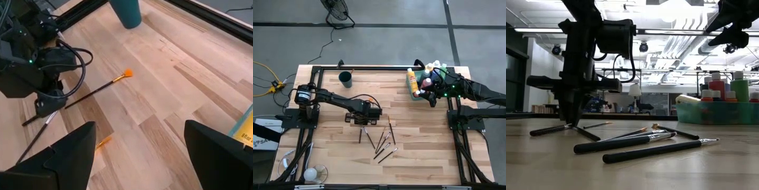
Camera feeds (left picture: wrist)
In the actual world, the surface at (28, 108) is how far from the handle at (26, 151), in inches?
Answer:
4.8 in
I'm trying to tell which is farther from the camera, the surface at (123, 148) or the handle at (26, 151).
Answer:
the handle at (26, 151)
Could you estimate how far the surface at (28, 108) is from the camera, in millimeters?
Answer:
515 mm
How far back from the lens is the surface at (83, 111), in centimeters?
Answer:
44.6 cm
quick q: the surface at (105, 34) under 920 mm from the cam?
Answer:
yes
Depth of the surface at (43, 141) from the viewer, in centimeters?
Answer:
43.8 cm
